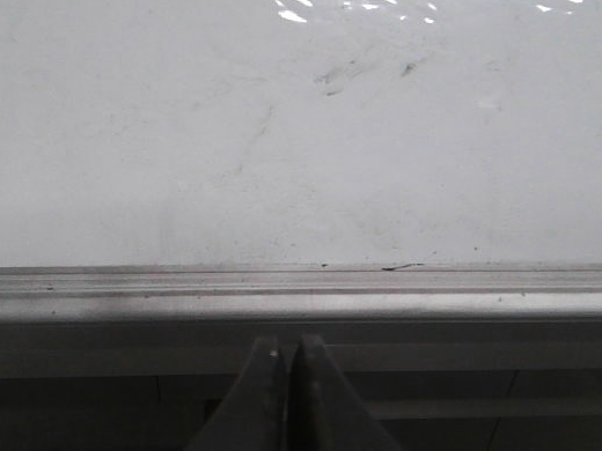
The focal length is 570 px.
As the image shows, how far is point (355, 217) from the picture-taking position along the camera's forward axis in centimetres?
20.8

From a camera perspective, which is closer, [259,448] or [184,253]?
[259,448]

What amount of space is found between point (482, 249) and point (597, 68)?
82 millimetres

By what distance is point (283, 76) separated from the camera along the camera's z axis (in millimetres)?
208

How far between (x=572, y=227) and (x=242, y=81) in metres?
0.133

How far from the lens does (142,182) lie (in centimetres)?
20.2

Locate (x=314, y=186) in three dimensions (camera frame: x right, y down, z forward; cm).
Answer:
(0.5, -1.4, 20.8)

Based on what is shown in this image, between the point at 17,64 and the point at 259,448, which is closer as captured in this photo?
the point at 259,448

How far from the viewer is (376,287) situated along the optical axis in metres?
0.208

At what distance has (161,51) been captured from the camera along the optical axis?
204 mm

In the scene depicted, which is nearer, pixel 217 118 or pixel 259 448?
pixel 259 448

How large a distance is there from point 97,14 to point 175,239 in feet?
0.279

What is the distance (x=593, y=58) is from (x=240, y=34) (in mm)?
133

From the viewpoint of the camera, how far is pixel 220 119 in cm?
20.5

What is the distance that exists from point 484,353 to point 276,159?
105 mm

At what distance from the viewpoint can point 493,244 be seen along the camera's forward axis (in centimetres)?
21.3

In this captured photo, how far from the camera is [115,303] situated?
0.199 meters

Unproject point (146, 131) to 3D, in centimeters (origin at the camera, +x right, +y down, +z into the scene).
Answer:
(-5.5, -3.4, 20.3)

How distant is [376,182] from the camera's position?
0.687ft

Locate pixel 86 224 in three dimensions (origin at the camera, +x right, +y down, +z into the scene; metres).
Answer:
(-0.076, 0.000, 0.201)
